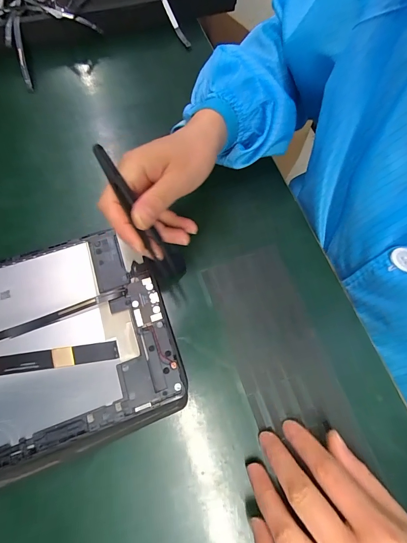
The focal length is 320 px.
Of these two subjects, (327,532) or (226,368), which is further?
(226,368)

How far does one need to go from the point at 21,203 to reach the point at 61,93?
0.155 m

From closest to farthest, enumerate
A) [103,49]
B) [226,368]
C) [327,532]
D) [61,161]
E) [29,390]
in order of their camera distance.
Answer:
[327,532] < [29,390] < [226,368] < [61,161] < [103,49]

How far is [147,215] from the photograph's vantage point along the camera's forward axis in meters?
0.215

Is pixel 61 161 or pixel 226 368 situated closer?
pixel 226 368

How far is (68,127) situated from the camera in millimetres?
347

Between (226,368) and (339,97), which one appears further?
(226,368)

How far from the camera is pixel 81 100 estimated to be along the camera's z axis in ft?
1.172

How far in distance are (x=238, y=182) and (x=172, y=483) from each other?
266 millimetres

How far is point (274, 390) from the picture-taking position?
0.285 metres

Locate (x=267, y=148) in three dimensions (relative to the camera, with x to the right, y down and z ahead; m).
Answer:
(0.064, -0.127, 0.300)

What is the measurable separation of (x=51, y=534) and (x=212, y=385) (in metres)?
0.148

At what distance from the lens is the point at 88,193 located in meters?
0.326

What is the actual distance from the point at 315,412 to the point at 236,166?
0.230m

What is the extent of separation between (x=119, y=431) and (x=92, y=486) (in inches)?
1.67

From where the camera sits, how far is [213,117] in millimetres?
263

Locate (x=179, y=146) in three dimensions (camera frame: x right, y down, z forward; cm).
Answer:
(-2.0, -10.6, 24.6)

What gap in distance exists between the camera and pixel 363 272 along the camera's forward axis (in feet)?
0.900

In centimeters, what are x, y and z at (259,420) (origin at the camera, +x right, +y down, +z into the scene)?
(4.5, 11.4, 27.8)

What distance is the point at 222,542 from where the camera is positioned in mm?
258

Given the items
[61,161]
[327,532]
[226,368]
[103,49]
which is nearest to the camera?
[327,532]

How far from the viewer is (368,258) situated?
0.260m

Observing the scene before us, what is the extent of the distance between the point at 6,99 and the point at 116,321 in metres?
0.320
